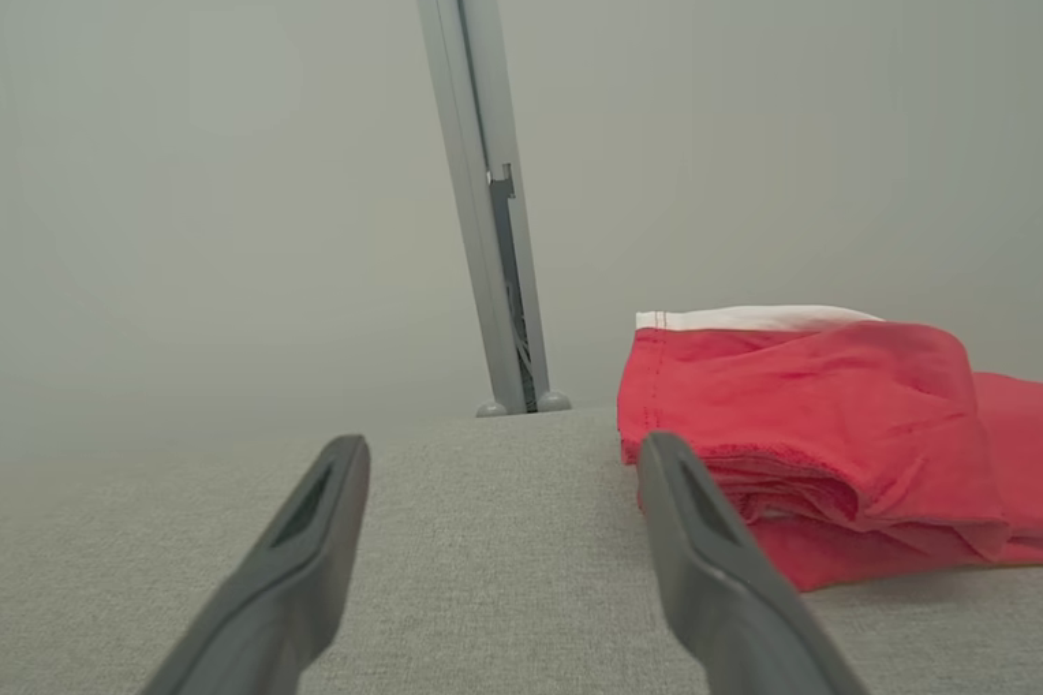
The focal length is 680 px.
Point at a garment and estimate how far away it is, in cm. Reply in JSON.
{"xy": [905, 464], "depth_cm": 25.0}
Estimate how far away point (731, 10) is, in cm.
62.1
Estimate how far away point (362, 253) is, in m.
0.740
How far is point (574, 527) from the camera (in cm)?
33.3
